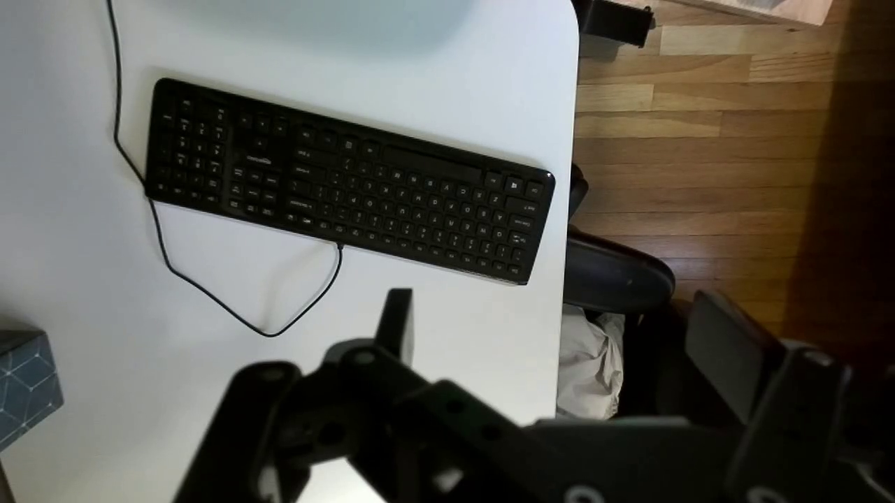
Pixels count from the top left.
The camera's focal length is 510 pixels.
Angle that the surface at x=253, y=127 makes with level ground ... 2°
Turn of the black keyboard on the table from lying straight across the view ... 13°
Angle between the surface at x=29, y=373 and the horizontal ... 80°
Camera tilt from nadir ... 18°
